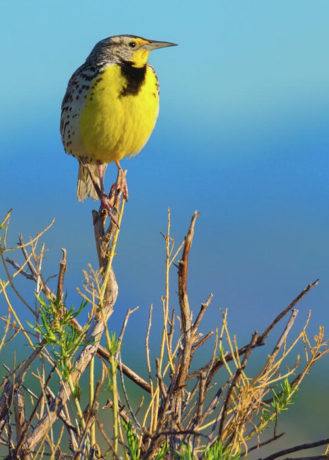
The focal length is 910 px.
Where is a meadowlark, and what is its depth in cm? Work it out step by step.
Position in the image: (110, 108)
Opposite edges: (83, 200), (131, 35)
Apparent size = sqrt((131 - 83)**2 + (200 - 35)**2) = 172 px
True size ~ 14.5 cm
Depth = focal length * true size / apparent size = 910 * 14.5 / 172 = 76.7 cm
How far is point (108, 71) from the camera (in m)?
0.759
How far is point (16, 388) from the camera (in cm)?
51.9
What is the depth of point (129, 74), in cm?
76.3
